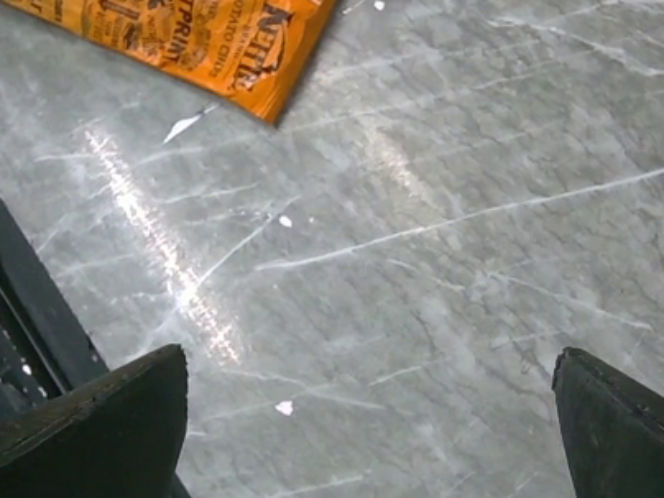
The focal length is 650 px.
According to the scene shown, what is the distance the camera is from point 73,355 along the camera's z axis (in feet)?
1.29

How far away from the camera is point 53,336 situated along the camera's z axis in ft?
1.30

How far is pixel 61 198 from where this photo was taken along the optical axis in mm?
407

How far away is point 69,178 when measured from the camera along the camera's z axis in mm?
409

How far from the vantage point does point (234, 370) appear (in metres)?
0.37

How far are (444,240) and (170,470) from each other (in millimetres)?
253

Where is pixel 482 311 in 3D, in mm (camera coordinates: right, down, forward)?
(85, 35, 357)

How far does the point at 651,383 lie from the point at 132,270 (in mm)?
304

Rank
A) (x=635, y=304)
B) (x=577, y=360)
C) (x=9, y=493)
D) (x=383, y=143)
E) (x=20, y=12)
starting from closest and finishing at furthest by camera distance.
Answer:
1. (x=9, y=493)
2. (x=577, y=360)
3. (x=635, y=304)
4. (x=383, y=143)
5. (x=20, y=12)

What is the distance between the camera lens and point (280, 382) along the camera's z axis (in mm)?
368

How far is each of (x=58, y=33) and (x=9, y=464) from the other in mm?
398

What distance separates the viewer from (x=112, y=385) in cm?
11.8

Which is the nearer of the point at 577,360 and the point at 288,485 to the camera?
the point at 577,360

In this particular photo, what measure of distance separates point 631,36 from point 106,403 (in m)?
0.37

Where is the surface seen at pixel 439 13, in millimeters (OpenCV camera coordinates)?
(65, -140, 388)

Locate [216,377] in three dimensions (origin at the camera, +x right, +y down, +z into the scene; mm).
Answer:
(-66, 74, 375)

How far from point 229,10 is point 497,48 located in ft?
0.52

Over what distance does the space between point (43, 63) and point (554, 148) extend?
0.32 m

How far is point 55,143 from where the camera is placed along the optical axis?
1.357 feet

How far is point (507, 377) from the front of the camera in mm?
349

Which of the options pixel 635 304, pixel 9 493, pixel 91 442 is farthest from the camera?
pixel 635 304

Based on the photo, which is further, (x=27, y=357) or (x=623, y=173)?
(x=27, y=357)

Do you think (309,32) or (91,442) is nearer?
(91,442)
